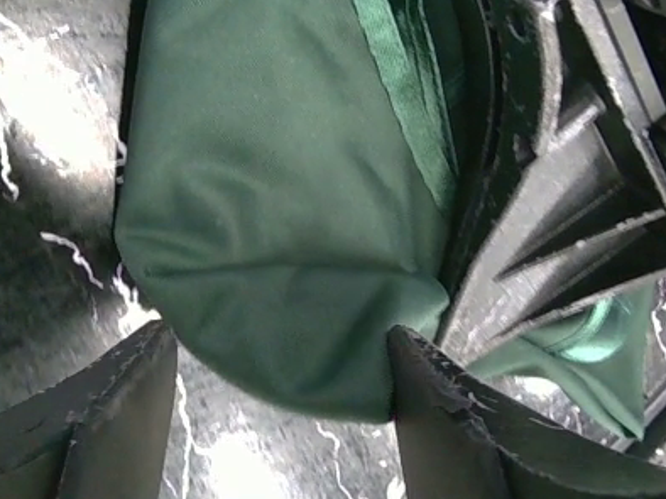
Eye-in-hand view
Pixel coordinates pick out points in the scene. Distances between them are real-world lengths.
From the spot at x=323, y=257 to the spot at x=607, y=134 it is 8.0 centimetres.
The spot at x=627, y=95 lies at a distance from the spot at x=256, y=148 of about 8.8 centimetres.
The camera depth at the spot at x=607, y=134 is 16.8 centimetres.
